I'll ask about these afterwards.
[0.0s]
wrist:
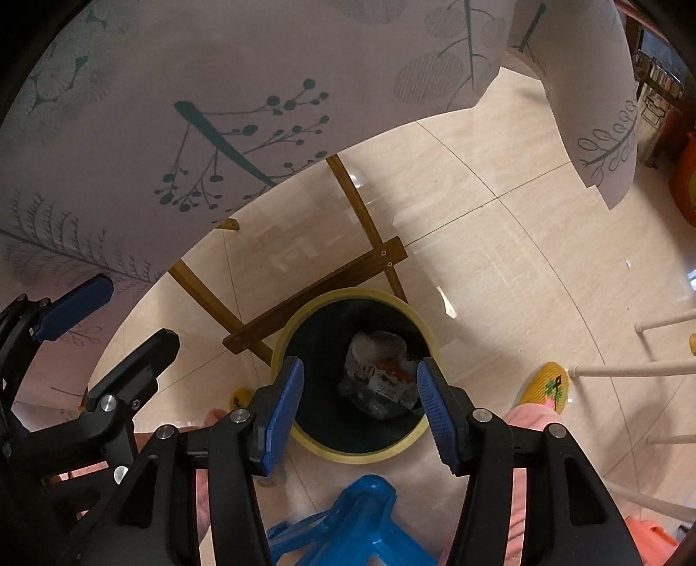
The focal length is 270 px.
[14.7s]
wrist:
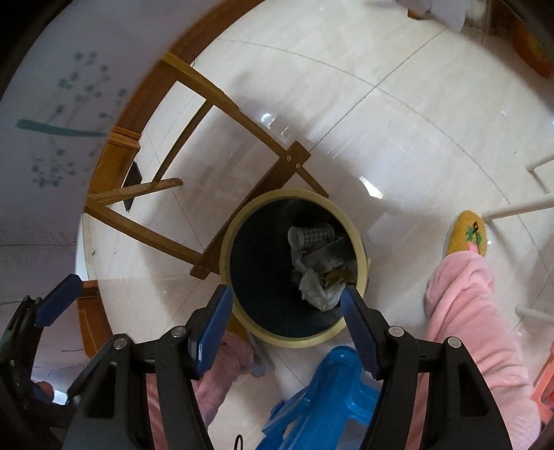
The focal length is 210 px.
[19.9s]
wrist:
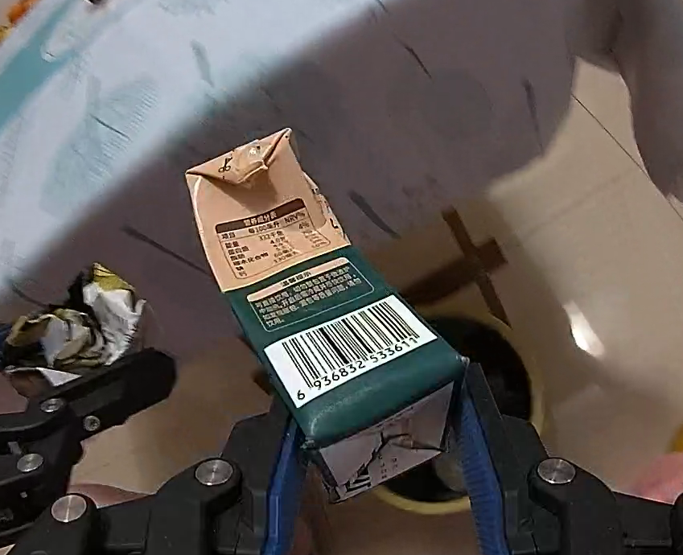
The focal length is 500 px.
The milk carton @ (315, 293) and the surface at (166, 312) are 217 millimeters apart.
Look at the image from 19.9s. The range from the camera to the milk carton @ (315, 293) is 123 millimeters.
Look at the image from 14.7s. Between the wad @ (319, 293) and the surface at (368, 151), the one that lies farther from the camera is the surface at (368, 151).
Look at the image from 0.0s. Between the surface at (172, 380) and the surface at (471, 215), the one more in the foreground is the surface at (471, 215).
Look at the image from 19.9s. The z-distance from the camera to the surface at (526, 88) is 258 millimeters.
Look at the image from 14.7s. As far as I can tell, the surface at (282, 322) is 384 millimeters from the camera.
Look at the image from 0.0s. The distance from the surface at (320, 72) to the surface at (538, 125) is 1093 millimeters.
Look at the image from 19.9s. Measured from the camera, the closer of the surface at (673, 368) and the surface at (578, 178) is the surface at (673, 368).
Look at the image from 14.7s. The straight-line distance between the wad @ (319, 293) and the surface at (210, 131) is 800 millimeters.
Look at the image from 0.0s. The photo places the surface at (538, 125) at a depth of 684 millimeters.
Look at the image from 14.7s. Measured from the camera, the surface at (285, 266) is 514 millimeters away.
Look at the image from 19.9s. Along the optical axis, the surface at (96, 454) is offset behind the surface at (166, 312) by 789 millimeters.
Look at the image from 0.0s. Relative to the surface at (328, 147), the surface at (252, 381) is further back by 566 millimeters.
